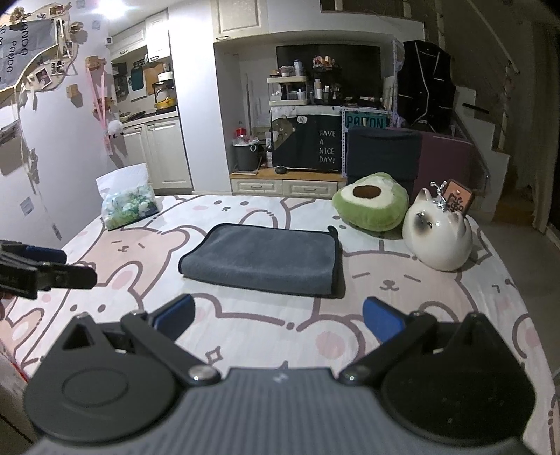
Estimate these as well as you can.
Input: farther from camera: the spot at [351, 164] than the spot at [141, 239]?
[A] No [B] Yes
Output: [B]
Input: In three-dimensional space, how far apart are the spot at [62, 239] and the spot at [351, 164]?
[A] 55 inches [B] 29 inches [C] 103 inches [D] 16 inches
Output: [A]
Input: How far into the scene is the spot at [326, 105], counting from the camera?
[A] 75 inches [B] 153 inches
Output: [A]
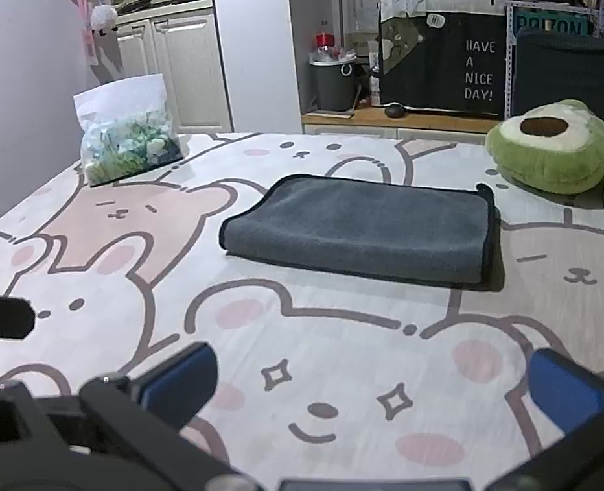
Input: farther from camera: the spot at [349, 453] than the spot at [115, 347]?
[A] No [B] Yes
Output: [A]
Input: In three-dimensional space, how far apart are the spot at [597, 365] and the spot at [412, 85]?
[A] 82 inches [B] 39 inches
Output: [A]
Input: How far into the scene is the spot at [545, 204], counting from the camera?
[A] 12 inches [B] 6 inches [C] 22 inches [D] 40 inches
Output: [C]
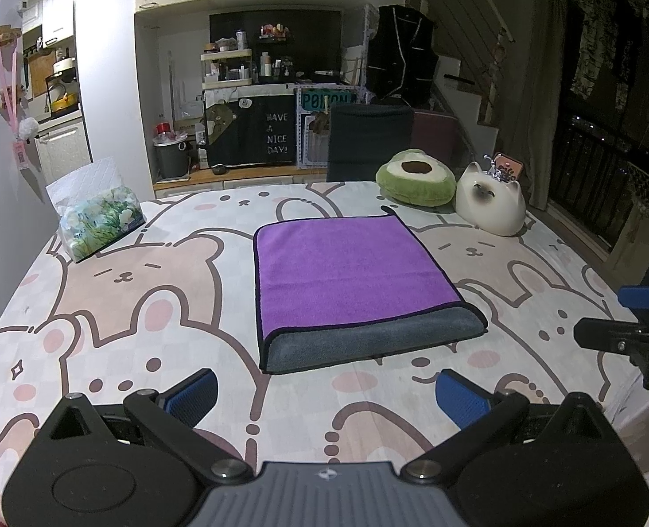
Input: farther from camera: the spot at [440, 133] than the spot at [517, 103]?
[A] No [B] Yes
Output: [A]
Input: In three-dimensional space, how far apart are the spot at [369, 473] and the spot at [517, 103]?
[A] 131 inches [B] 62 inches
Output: [A]
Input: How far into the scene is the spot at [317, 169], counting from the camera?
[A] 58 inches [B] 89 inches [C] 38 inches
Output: [B]
